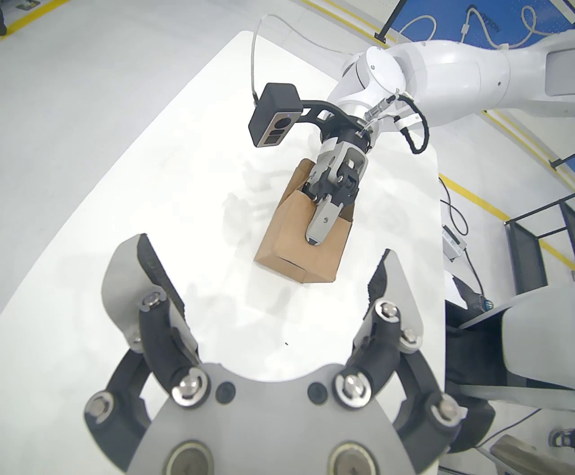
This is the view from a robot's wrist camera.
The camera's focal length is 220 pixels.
real distance the surface at column 201, row 50 to the surface at column 116, row 82 = 605 millimetres.
camera depth of the surface at column 50, row 311 = 206 millimetres.
the surface at column 201, row 50 distance from viewpoint = 1326 millimetres.
the surface at column 456, row 176 depth (from camera) = 1657 millimetres.
